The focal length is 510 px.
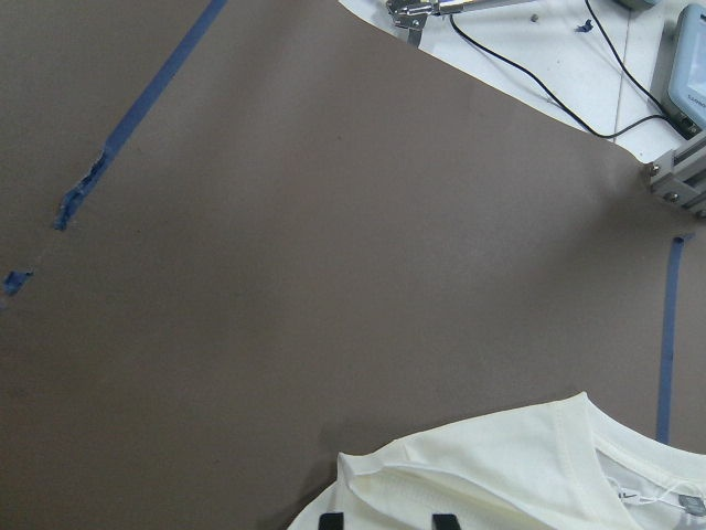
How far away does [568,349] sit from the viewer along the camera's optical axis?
0.346 meters

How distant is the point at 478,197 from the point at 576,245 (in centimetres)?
8.3

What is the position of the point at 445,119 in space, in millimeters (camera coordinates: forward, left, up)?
(393, -70, 114)

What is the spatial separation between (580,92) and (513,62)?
0.092 meters

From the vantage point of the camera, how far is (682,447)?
1.121 feet

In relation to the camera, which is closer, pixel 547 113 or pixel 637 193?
pixel 637 193

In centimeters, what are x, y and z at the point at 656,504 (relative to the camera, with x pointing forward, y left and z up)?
(32.0, -19.1, -14.8)

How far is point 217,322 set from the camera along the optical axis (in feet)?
0.941

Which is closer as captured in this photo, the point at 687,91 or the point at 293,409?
the point at 293,409

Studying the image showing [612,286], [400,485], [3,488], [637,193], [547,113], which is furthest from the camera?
[547,113]

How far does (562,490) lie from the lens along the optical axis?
30.6 centimetres

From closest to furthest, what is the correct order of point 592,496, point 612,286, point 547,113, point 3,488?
1. point 3,488
2. point 592,496
3. point 612,286
4. point 547,113

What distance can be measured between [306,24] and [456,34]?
0.270m

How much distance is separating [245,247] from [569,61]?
52.7 cm

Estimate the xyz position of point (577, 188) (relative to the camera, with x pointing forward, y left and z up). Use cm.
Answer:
(40.5, -17.7, 6.3)

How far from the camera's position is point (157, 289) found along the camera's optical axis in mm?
284

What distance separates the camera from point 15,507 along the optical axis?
9.06 inches

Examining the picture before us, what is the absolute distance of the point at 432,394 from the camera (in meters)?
0.307

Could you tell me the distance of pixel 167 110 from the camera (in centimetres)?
32.8

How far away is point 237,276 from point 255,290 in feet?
0.044

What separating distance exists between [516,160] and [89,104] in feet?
0.987

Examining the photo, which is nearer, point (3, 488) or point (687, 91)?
point (3, 488)

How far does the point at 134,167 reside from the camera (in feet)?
1.009
